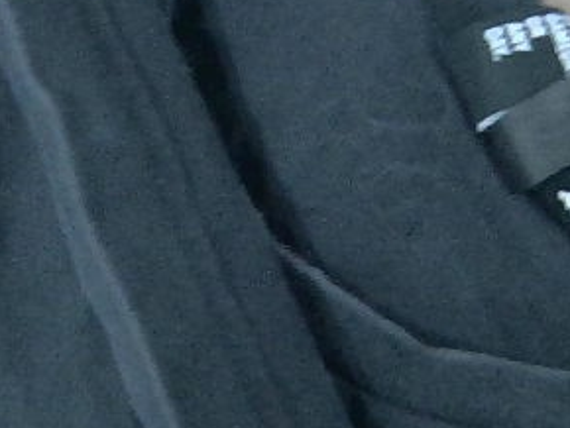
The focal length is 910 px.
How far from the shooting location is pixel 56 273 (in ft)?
0.737

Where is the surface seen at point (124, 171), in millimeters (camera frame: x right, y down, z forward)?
(-35, -9, 201)

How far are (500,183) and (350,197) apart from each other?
35 mm

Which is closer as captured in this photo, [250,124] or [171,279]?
[171,279]

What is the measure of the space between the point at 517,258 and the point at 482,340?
2.1cm

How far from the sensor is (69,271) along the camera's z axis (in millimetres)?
224

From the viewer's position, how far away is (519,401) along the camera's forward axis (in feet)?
0.651

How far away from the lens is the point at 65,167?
0.199 meters

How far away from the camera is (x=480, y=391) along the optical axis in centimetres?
20.1

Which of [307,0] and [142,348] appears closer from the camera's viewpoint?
[142,348]

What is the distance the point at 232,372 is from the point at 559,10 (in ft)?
0.362

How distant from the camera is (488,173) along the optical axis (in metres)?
0.210

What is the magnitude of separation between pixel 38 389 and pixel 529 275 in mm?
120

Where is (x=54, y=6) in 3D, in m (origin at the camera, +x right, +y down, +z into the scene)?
(-0.051, -0.046, 0.206)

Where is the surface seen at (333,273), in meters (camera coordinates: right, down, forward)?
(0.011, 0.014, 0.215)

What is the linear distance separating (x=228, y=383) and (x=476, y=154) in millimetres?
78

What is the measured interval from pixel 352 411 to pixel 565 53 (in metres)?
0.095

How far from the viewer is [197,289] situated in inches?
7.86

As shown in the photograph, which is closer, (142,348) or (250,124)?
(142,348)

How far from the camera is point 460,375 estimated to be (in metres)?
0.202

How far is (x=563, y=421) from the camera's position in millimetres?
197
